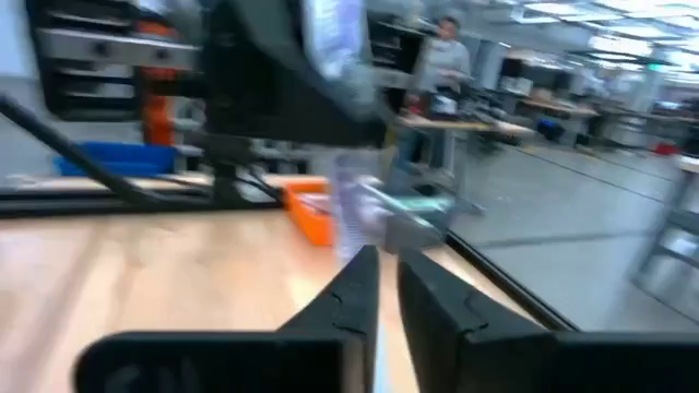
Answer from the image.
The side offset from the fingertips to the orange bin near column 314, row 222 works out to 69 mm left.
Depth-wise, along the approach, the orange bin near column 314, row 222 lies in front of the fingers by 401 mm.
